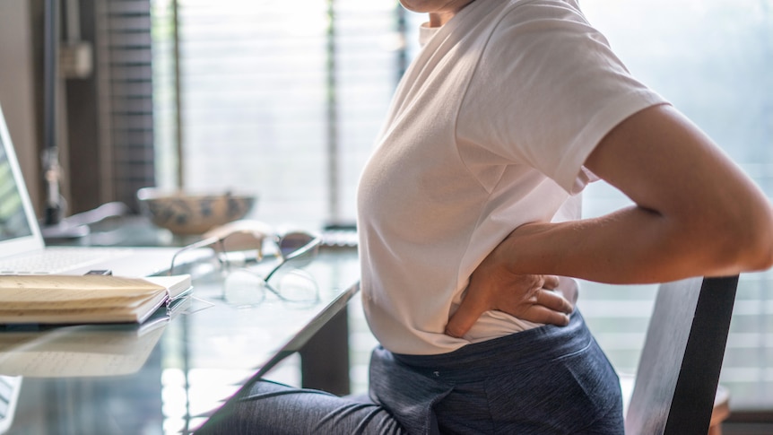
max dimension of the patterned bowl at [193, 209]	0.15 m
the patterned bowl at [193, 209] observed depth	1.42 m
